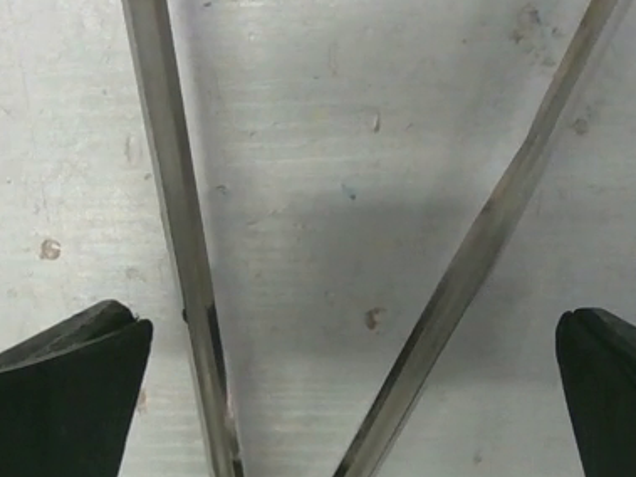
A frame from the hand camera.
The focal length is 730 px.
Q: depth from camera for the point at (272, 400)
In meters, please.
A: 0.180
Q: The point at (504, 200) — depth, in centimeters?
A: 15.9
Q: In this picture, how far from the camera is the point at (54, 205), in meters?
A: 0.170
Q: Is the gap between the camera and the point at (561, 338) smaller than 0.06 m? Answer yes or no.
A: no
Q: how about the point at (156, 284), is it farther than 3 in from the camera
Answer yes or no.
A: yes
